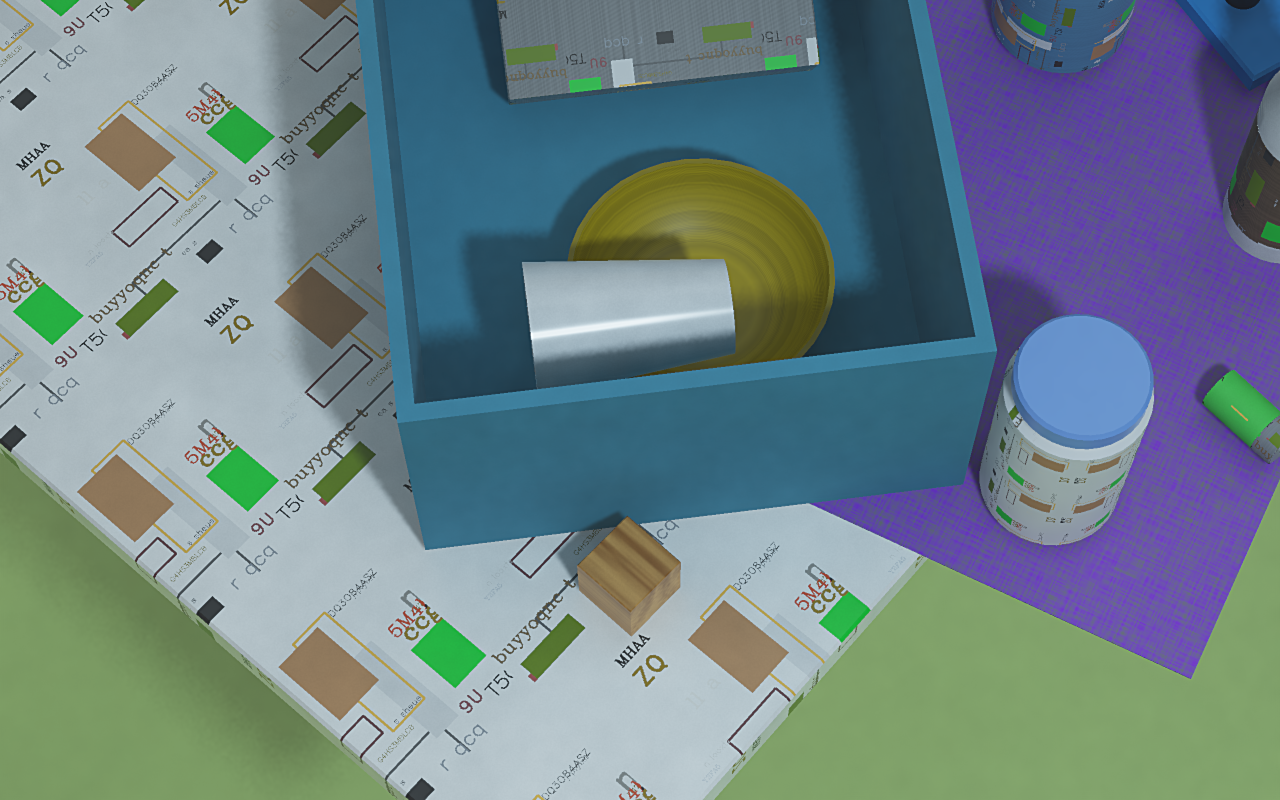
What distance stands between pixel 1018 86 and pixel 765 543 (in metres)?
0.331

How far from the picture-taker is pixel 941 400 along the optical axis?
1.391 meters

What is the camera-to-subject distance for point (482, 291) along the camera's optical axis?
1549 mm

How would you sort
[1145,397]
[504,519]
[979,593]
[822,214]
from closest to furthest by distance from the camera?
[1145,397]
[504,519]
[822,214]
[979,593]

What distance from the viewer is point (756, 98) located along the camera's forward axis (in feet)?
5.254

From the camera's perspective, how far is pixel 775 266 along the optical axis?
5.064ft

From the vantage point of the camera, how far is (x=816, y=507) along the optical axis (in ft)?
4.906

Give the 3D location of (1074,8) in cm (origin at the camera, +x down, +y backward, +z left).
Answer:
(-22.3, -154.1, -24.8)

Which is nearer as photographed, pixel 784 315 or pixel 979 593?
pixel 784 315

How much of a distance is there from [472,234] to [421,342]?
0.075 meters

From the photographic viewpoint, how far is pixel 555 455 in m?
1.392

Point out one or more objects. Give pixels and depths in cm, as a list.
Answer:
- cube [629, 575]: 143.7 cm
- jar [1066, 429]: 135.7 cm

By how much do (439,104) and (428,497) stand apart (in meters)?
0.290

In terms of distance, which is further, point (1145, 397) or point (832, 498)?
point (832, 498)

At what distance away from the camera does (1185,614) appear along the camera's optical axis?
146.6 cm

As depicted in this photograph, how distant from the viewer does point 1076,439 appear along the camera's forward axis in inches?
53.42

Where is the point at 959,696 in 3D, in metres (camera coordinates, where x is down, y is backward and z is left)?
(0.256, -2.333, -0.276)

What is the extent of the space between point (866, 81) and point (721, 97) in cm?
8.7
